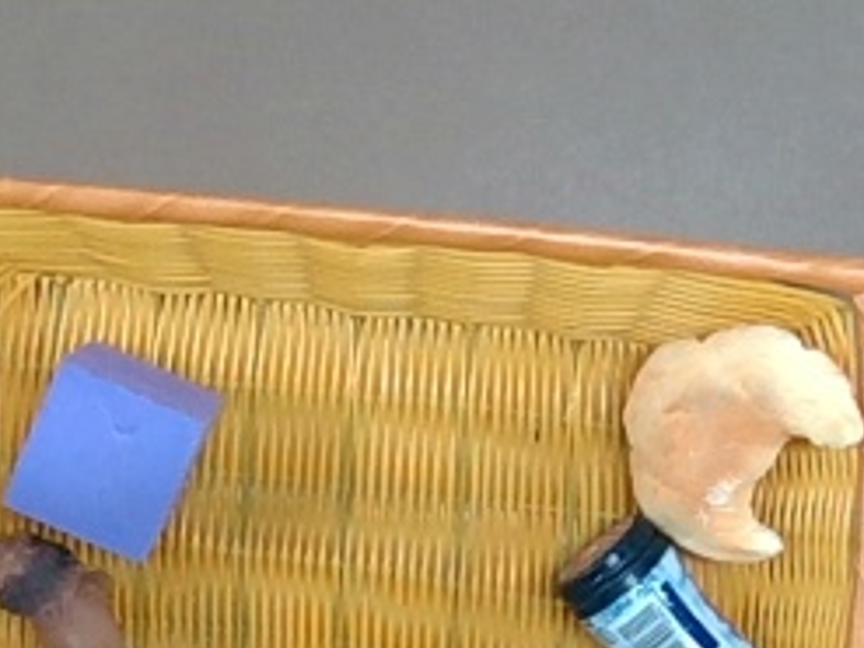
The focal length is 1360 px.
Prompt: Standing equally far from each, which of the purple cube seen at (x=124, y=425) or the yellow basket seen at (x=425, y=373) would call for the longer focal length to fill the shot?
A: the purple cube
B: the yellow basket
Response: A

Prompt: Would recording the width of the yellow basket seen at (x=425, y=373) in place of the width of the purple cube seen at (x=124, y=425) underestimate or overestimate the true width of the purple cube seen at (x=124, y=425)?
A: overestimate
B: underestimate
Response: A

